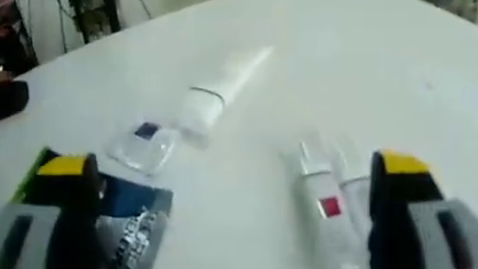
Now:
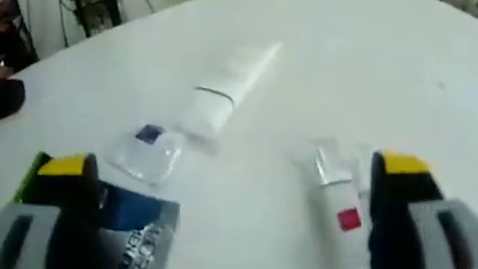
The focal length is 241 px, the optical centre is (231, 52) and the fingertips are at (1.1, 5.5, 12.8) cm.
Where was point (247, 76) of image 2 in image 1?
[238, 77]
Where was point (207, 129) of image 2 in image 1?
[200, 126]
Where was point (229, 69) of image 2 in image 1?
[222, 71]
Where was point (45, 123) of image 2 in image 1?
[45, 123]
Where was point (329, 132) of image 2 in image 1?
[315, 129]
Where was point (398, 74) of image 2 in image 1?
[387, 77]
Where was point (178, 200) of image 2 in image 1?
[172, 189]
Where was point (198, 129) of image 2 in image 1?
[192, 126]
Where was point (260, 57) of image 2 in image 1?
[251, 60]
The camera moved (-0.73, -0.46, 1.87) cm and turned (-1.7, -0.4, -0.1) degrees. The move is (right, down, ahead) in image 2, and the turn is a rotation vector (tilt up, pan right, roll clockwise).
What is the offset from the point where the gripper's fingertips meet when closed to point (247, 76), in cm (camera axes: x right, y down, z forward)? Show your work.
Same point in image 1: (238, 77)
Lens distortion: small
Corrected for the turn = (238, 77) rotated by (1.7, 0.4, 0.1) degrees = (240, 70)
Shift in x = 240 - 247 = -7 px, too small to triangulate
Depth by eye: about 25.0 cm
Right of the camera = (x - centre x) * depth / focal length = (247 - 231) * 25.0 / 241 = 1.7 cm
Down from the camera = (y - centre y) * depth / focal length = (76 - 52) * 25.0 / 241 = 2.5 cm
From the fingertips = (right, down, depth) - fingertips = (1.7, 2.5, 25.0) - (1.1, 5.5, 12.8) = (0.6, -3.0, 12.2) cm
Between the fingers? no
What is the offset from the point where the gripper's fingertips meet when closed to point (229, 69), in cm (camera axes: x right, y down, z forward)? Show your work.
Same point in image 1: (222, 71)
Lens distortion: small
Corrected for the turn = (222, 71) rotated by (1.7, 0.4, 0.1) degrees = (224, 64)
Shift in x = 224 - 229 = -5 px, too small to triangulate
Depth by eye: about 26.5 cm
Right of the camera = (x - centre x) * depth / focal length = (229 - 231) * 26.5 / 241 = -0.2 cm
Down from the camera = (y - centre y) * depth / focal length = (69 - 52) * 26.5 / 241 = 1.9 cm
From the fingertips = (right, down, depth) - fingertips = (-0.2, 1.9, 26.5) - (1.1, 5.5, 12.8) = (-1.3, -3.6, 13.7) cm
Between the fingers? no
